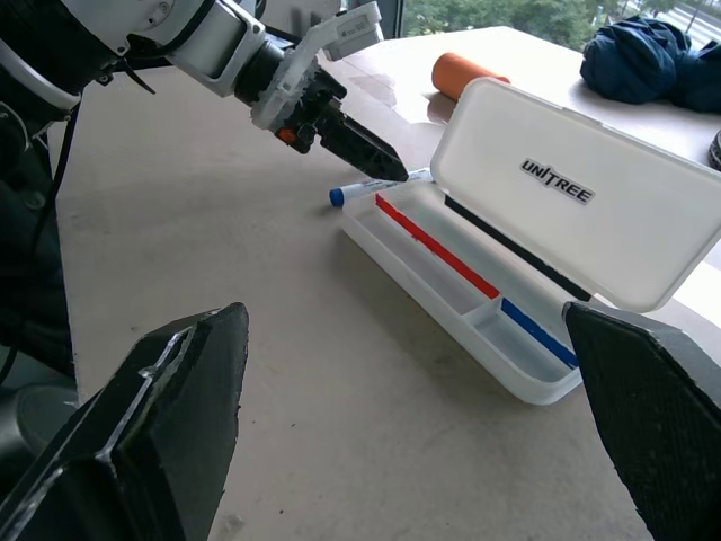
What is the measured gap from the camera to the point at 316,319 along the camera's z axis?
263 millimetres

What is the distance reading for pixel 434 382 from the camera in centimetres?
23.1

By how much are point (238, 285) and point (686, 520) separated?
25.1 cm

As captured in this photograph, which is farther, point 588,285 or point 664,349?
point 588,285

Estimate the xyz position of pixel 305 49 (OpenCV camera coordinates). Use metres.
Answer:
(-0.033, -0.152, 0.303)

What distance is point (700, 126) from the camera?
0.509 meters

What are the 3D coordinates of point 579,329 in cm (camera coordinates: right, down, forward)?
(4.9, 1.3, 9.5)

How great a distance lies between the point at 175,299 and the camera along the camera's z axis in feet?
0.894

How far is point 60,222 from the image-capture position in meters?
0.325

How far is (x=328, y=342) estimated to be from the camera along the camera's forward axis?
0.250m

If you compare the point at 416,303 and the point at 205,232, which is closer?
the point at 416,303

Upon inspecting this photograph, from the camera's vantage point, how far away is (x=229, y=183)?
37.4cm

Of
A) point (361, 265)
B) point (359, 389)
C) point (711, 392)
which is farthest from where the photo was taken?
point (361, 265)

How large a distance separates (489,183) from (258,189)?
18.3 centimetres

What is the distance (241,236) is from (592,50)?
0.525 meters

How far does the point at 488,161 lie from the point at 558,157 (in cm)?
5.1

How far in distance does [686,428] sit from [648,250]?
214 millimetres

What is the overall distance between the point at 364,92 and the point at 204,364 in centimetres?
51.8

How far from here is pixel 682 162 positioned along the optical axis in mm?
232

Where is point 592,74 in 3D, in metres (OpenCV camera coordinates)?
(0.317, -0.261, 0.583)

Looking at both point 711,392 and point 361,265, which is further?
point 361,265

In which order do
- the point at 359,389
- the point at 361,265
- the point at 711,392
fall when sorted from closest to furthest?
1. the point at 711,392
2. the point at 359,389
3. the point at 361,265

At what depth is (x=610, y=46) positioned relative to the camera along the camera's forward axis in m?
0.553
